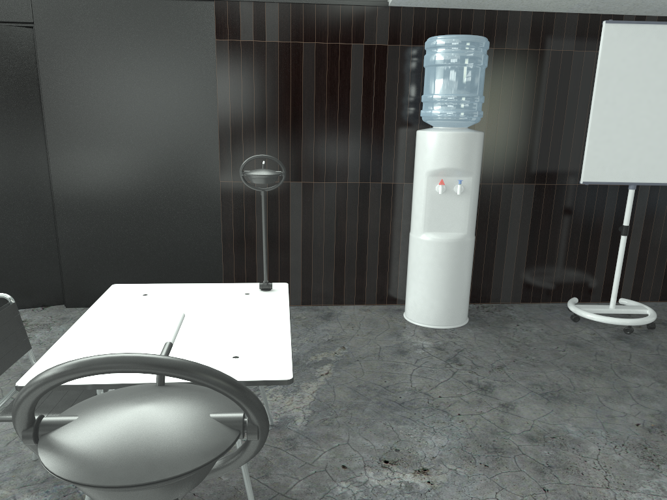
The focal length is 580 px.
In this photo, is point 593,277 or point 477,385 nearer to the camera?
point 477,385

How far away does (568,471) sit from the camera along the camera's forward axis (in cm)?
226

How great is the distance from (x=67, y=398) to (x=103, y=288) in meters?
2.18

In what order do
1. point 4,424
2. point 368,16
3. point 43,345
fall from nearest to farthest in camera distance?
point 4,424 → point 43,345 → point 368,16

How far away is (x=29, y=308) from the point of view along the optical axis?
3.94 metres

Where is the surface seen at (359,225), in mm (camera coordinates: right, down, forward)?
(177, -168, 3972)

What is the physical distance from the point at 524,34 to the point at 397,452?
281 centimetres

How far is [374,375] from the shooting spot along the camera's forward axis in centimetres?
304

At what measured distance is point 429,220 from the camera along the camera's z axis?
358 cm

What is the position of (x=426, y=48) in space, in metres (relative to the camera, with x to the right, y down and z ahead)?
(0.56, -1.20, 3.45)

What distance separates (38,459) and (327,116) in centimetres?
253

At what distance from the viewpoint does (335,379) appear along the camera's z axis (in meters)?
2.99

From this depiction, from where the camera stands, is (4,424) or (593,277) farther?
(593,277)

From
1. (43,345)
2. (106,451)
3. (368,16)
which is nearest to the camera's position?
(106,451)

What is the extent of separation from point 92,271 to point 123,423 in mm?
3873

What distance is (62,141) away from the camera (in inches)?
144

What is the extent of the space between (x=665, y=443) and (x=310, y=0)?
306 centimetres

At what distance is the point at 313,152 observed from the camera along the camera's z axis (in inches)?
150

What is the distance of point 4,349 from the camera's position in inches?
75.9

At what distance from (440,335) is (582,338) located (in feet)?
2.90

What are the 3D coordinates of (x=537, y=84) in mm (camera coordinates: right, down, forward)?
(1357, -1102, 3840)

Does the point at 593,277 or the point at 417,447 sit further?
the point at 593,277

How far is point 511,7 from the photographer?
3.67 meters
